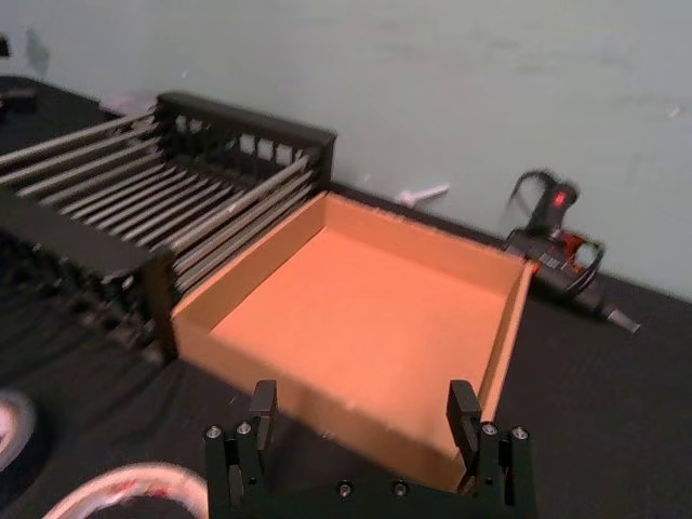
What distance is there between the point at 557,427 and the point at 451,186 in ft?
0.904

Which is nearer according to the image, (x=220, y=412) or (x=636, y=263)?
(x=220, y=412)

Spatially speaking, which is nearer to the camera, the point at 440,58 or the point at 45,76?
the point at 440,58

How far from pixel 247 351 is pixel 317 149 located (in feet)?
0.716

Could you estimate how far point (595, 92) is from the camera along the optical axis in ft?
1.174

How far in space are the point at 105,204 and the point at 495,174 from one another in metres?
0.392

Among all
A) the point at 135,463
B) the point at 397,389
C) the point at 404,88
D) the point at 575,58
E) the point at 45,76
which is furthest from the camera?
the point at 45,76

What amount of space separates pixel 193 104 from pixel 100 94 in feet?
1.266

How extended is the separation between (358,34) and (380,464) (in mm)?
405

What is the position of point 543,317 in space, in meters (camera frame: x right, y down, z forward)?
(0.164, 0.043, 0.357)

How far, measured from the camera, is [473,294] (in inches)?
14.69

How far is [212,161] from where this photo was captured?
488 mm

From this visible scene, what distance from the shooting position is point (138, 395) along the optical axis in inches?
10.37

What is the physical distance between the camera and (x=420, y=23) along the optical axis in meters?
0.402

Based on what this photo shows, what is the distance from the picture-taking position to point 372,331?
326 mm

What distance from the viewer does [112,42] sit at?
2.087ft

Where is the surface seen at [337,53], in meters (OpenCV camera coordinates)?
(-0.012, -0.231, 0.461)

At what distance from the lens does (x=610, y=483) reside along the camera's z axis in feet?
0.803

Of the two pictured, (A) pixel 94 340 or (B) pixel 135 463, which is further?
(A) pixel 94 340

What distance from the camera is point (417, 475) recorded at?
9.06 inches

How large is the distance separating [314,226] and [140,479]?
25.6 centimetres

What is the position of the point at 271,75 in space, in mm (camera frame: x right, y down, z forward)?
(-94, -234, 519)

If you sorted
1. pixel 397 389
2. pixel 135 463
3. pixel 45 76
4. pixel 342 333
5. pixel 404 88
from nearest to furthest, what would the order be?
pixel 135 463, pixel 397 389, pixel 342 333, pixel 404 88, pixel 45 76
